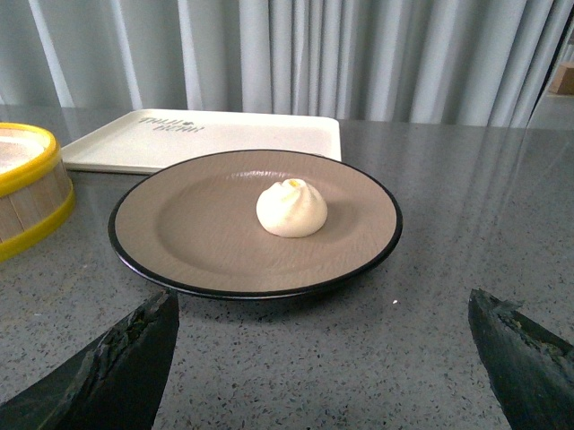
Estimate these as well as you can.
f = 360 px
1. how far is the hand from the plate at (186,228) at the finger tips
8.4 in
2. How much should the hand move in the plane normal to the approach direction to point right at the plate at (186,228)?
left by 3.6 in, then down by 3.3 in
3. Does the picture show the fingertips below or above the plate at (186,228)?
below
